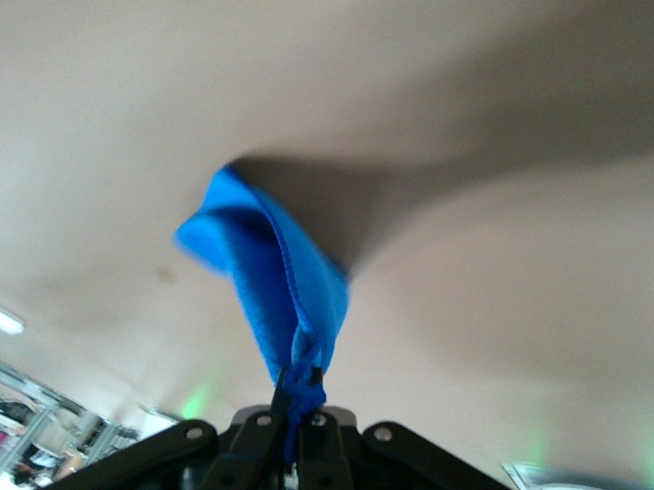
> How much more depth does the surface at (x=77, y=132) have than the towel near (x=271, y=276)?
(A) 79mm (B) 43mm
(A)
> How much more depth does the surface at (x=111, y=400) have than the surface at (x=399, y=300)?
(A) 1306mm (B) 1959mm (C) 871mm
(C)
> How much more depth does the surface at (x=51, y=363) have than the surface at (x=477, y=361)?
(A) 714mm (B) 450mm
(A)
